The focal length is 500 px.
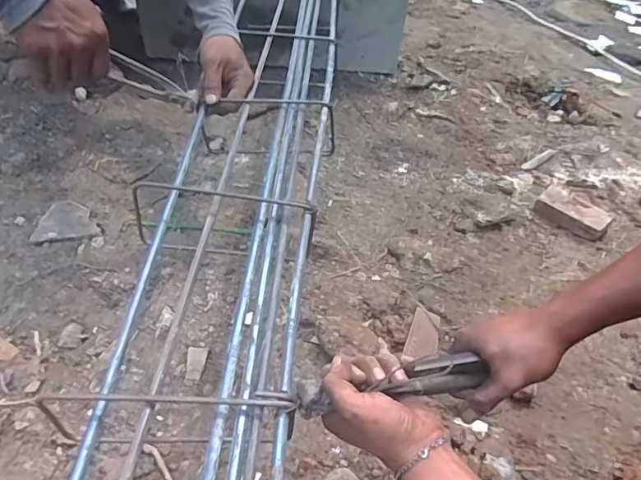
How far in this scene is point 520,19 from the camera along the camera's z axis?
164.1cm

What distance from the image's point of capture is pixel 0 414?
603 millimetres

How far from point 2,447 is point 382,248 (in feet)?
1.873

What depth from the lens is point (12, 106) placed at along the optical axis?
1046 mm

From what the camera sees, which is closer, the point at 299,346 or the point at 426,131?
the point at 299,346

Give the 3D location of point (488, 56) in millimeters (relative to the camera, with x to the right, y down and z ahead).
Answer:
(469, -512, 1399)

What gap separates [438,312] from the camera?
0.732 meters

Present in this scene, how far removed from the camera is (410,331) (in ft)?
2.301

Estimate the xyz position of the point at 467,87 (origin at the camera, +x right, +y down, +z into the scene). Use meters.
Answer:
(0.368, -0.383, 1.260)

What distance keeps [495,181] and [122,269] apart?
708 millimetres

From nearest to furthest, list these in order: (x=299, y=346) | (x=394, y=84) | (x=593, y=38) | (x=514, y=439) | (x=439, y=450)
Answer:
(x=439, y=450) → (x=514, y=439) → (x=299, y=346) → (x=394, y=84) → (x=593, y=38)

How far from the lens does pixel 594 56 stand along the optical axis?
4.892 ft

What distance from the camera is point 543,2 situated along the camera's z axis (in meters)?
1.723

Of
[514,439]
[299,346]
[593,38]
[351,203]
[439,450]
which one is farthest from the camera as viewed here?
[593,38]

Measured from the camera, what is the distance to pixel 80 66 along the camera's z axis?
0.611 meters

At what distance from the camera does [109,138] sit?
982 millimetres

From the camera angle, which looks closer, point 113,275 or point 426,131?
point 113,275

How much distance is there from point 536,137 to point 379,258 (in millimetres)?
538

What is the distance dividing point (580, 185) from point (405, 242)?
44.3 cm

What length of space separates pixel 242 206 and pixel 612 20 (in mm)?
1482

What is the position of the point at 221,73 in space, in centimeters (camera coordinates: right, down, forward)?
(-14.1, -23.7, 71.3)

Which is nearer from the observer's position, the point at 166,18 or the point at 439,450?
the point at 439,450

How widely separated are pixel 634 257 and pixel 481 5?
1.538 m
